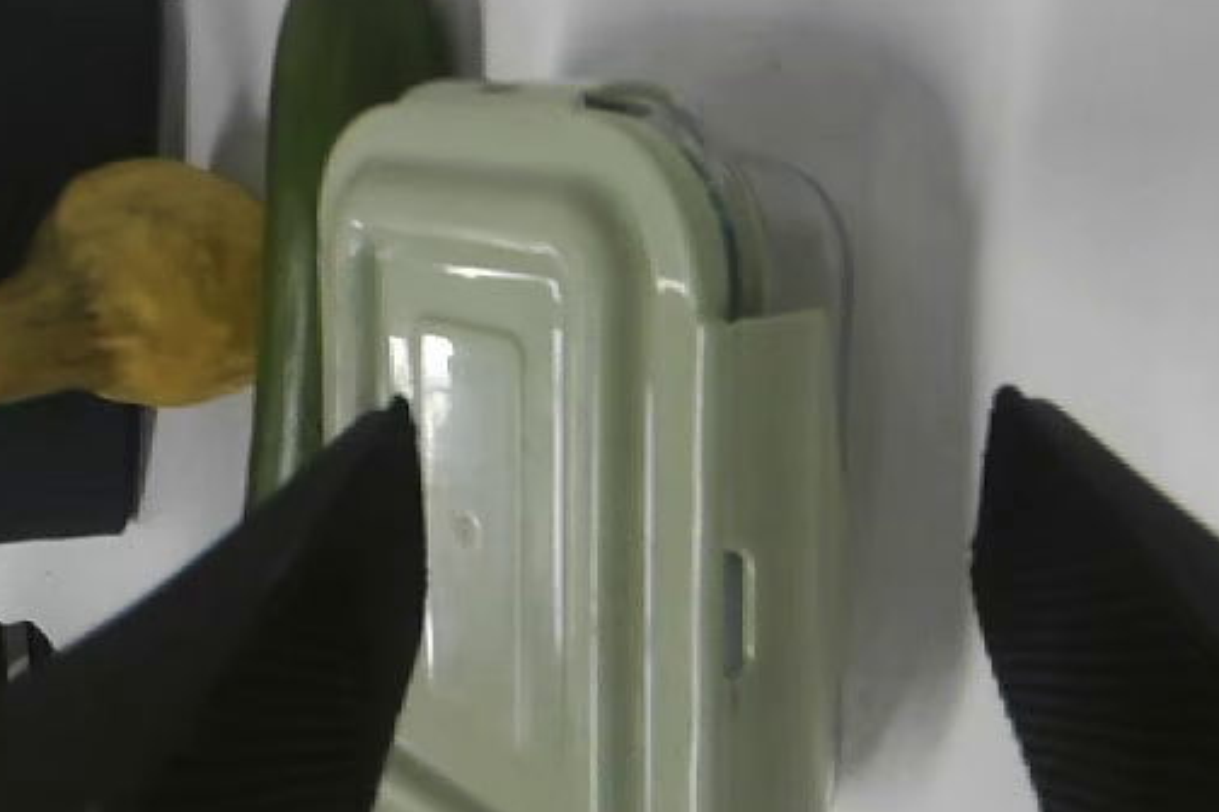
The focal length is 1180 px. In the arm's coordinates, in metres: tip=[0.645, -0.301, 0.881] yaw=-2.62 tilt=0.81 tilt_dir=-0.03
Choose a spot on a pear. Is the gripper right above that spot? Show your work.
Pear: at (131, 300)
Spot straight below the gripper: (1059, 377)
Error right in the picture ~ -0.225 m
Error up in the picture ~ 0.002 m
Picture right, in the arm's axes = (cos(yaw), sin(yaw)) = (cos(-2.62), sin(-2.62)) = (-0.867, -0.498)
Picture up, in the arm's axes = (-sin(yaw), cos(yaw)) = (0.498, -0.867)
Move = error right * picture right + error up * picture up = -0.225 * (-0.867, -0.498) + 0.002 * (0.498, -0.867) = (0.196, 0.110) m
New position = tip + move = (0.645, -0.301) + (0.196, 0.110) = (0.841, -0.191) m
Distance to move = sqrt(0.196**2 + 0.110**2) = 0.225 m
Lined up (within 0.02 m)? 0.225 >= 0.02, so no
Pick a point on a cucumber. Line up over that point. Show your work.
Cucumber: at (361, 35)
Spot straight below the gripper: (1059, 377)
Error right in the picture ~ -0.150 m
Error up in the picture ~ 0.064 m
Picture right, in the arm's axes = (cos(yaw), sin(yaw)) = (cos(-2.62), sin(-2.62)) = (-0.867, -0.498)
Picture up, in the arm's axes = (-sin(yaw), cos(yaw)) = (0.498, -0.867)
Move = error right * picture right + error up * picture up = -0.150 * (-0.867, -0.498) + 0.064 * (0.498, -0.867) = (0.162, 0.019) m
New position = tip + move = (0.645, -0.301) + (0.162, 0.019) = (0.807, -0.282) m
Distance to move = sqrt(0.162**2 + 0.019**2) = 0.163 m
Already lined up (within 0.02 m)? 0.163 >= 0.02, so no
